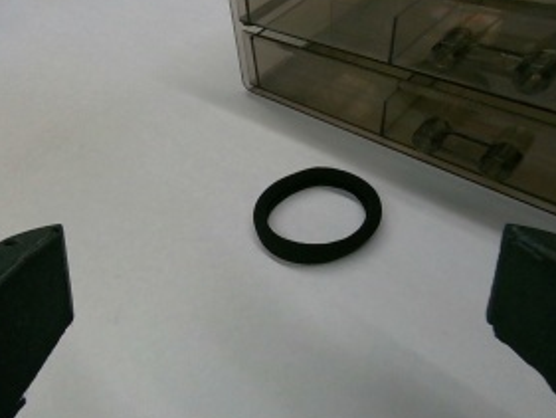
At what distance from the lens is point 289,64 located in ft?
0.652

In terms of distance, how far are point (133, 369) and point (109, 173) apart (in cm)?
10.0

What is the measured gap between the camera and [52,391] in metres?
0.133

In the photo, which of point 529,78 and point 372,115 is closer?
point 529,78

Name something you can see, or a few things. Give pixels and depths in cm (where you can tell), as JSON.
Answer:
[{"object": "box", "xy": [462, 80], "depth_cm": 14.9}, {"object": "ring", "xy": [317, 214]}]

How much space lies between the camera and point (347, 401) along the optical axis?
12.5 cm

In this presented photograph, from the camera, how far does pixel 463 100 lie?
155 millimetres

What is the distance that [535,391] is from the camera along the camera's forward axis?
0.404 ft

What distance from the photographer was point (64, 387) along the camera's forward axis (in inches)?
5.27

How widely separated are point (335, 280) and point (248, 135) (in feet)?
0.290

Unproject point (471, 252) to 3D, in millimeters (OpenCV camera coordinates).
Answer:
(66, 15, 153)

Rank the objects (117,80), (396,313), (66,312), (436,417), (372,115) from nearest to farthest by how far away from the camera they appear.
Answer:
(66,312) → (436,417) → (396,313) → (372,115) → (117,80)

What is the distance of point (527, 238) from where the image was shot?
0.083m

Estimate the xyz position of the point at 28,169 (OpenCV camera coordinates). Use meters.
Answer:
(-0.128, -0.020, 0.209)

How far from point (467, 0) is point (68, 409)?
0.574ft

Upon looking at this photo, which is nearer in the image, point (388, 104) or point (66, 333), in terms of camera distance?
point (66, 333)

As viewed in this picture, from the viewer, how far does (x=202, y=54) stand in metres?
0.264

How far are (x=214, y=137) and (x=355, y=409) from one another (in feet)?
0.445
